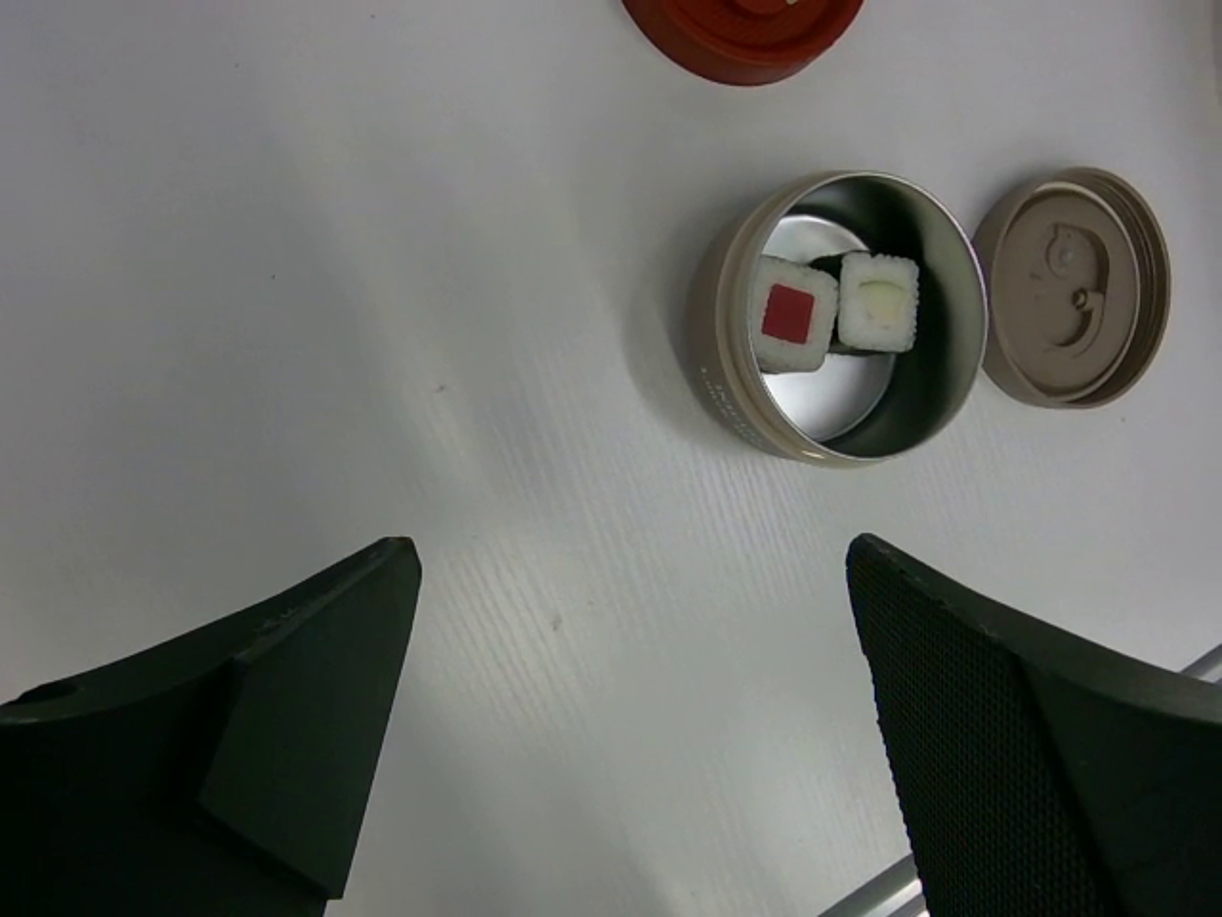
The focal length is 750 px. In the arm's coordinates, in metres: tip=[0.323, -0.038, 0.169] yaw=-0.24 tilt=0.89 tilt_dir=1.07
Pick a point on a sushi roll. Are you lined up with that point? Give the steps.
Sushi roll: pixel (795, 297)
Where the gripper would land if it went straight down: (512, 498)
Error right in the image: about 0.107 m
Error up in the image: about 0.079 m
Image right, in the arm's axes = (cos(yaw), sin(yaw)) = (cos(-0.24), sin(-0.24)) = (0.971, -0.238)
Image up, in the arm's axes = (-sin(yaw), cos(yaw)) = (0.238, 0.971)
Move = error right * image right + error up * image up = 0.107 * (0.971, -0.238) + 0.079 * (0.238, 0.971) = (0.123, 0.051) m
New position = tip + move = (0.323, -0.038) + (0.123, 0.051) = (0.446, 0.013) m
Distance to move = sqrt(0.123^2 + 0.051^2) = 0.133 m
Lined up (within 0.02 m)? 0.133 >= 0.02, so no
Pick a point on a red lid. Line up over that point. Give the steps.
Red lid: pixel (739, 42)
Where the gripper would land if it went straight down: (512, 498)
Error right in the image: about 0.089 m
Error up in the image: about 0.182 m
Image right, in the arm's axes = (cos(yaw), sin(yaw)) = (cos(-0.24), sin(-0.24)) = (0.971, -0.238)
Image up, in the arm's axes = (-sin(yaw), cos(yaw)) = (0.238, 0.971)
Move = error right * image right + error up * image up = 0.089 * (0.971, -0.238) + 0.182 * (0.238, 0.971) = (0.130, 0.156) m
New position = tip + move = (0.323, -0.038) + (0.130, 0.156) = (0.453, 0.118) m
Distance to move = sqrt(0.130^2 + 0.156^2) = 0.203 m
Lined up to begin with (within 0.02 m)? 0.203 >= 0.02, so no
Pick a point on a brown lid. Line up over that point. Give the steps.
Brown lid: pixel (1072, 247)
Where the gripper would land if it went straight down: (512, 498)
Error right in the image: about 0.281 m
Error up in the image: about 0.119 m
Image right, in the arm's axes = (cos(yaw), sin(yaw)) = (cos(-0.24), sin(-0.24)) = (0.971, -0.238)
Image up, in the arm's axes = (-sin(yaw), cos(yaw)) = (0.238, 0.971)
Move = error right * image right + error up * image up = 0.281 * (0.971, -0.238) + 0.119 * (0.238, 0.971) = (0.301, 0.049) m
New position = tip + move = (0.323, -0.038) + (0.301, 0.049) = (0.624, 0.011) m
Distance to move = sqrt(0.301^2 + 0.049^2) = 0.305 m
Lined up to begin with (within 0.02 m)? 0.305 >= 0.02, so no
